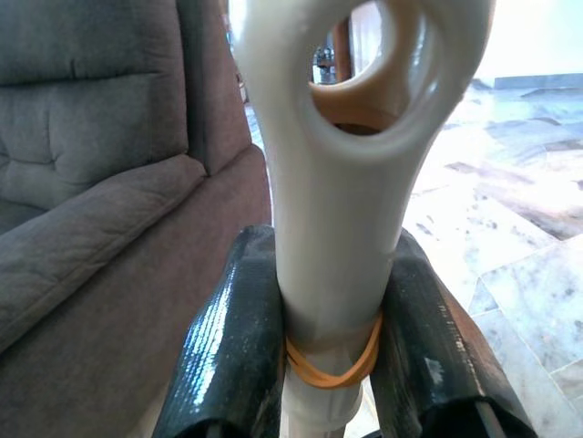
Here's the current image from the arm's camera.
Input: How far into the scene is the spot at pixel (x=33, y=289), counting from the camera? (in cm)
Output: 55.0 centimetres.
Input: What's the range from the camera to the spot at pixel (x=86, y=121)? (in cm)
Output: 80.8 centimetres.
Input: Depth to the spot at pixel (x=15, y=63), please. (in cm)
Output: 86.1 centimetres.
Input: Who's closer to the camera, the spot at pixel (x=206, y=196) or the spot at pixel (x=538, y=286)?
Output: The spot at pixel (x=206, y=196).
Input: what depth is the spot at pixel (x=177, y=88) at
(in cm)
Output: 80.7 centimetres.
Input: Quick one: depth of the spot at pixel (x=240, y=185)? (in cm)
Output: 94.2 centimetres.
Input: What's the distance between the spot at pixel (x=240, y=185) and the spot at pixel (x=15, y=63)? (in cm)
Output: 58.7 centimetres.
